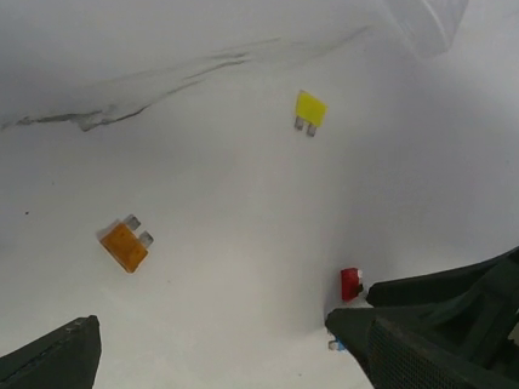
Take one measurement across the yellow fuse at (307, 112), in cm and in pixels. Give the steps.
Real size ≈ 2.0 cm
Edge pixels: (301, 130), (314, 97)
Size in pixels = √((314 - 301)² + (130 - 97)²) = 35 px
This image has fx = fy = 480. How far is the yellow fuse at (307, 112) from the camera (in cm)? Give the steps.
Distance from the camera = focal length × real size / size in pixels = 480 × 2.0 / 35 = 27.4 cm
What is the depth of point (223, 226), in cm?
23.4
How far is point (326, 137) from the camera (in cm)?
27.2
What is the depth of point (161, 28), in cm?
20.6
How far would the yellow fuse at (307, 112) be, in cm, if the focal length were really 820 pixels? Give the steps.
Distance from the camera = focal length × real size / size in pixels = 820 × 2.0 / 35 = 46.9 cm
